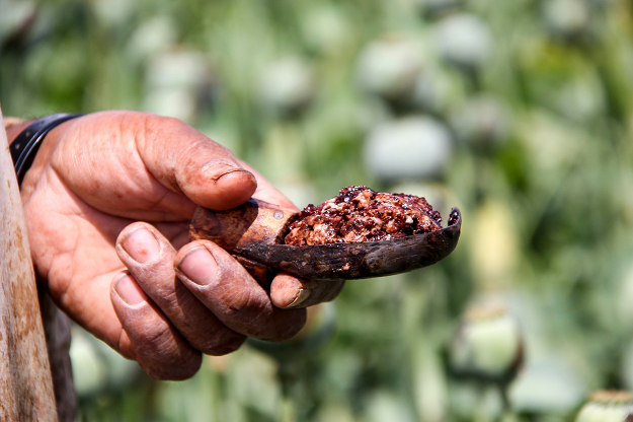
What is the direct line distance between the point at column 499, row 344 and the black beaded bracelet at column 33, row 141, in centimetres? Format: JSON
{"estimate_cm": 27.5}

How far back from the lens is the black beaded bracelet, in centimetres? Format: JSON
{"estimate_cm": 48.9}

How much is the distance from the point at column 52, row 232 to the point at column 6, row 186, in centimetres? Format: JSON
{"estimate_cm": 10.3}

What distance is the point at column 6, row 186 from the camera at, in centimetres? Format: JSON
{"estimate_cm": 39.1}

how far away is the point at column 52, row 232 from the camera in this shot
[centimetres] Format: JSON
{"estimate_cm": 49.1}

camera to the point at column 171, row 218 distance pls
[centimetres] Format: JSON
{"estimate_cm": 50.3}

